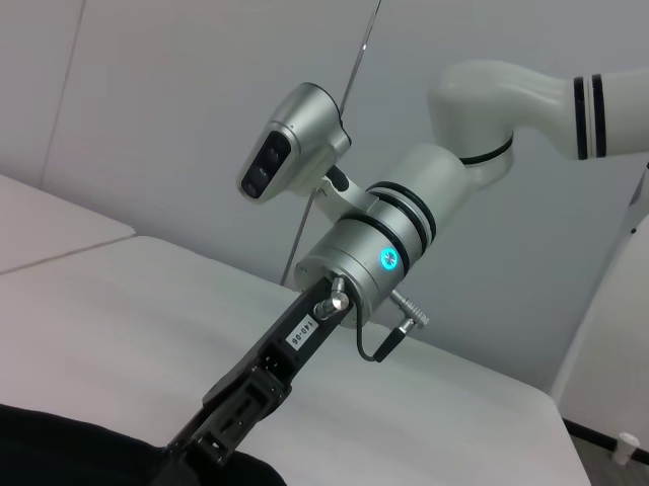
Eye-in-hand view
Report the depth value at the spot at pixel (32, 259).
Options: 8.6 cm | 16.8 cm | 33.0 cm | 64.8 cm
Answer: 64.8 cm
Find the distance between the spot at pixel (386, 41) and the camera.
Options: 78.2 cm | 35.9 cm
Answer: 78.2 cm
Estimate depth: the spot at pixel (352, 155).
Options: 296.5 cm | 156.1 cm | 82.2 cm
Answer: 82.2 cm
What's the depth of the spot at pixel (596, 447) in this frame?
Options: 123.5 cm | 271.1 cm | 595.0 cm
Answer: 271.1 cm
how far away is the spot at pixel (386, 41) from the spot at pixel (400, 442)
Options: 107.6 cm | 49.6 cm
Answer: 49.6 cm
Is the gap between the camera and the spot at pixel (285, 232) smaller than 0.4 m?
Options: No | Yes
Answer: No
